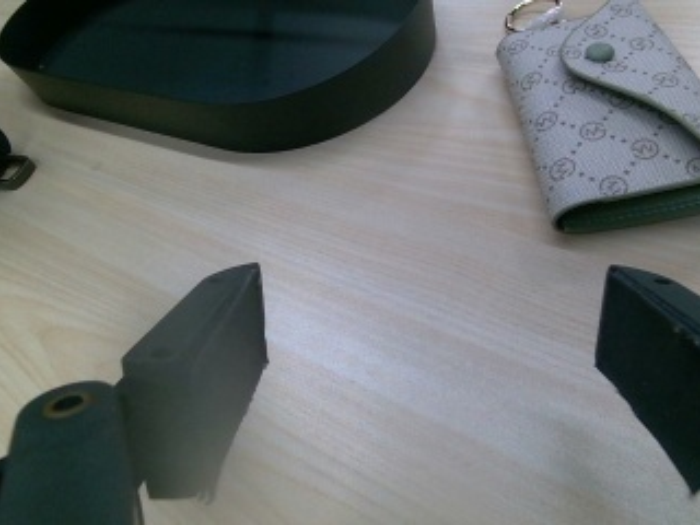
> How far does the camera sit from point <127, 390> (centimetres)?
Maybe 6.7 centimetres.
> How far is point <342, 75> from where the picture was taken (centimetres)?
Its depth is about 20.3 centimetres.
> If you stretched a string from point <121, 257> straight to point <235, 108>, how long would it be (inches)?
3.3 inches
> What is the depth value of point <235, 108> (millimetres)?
Depth: 214 millimetres.
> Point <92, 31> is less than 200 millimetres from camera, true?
No.
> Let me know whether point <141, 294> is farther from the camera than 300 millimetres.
No.
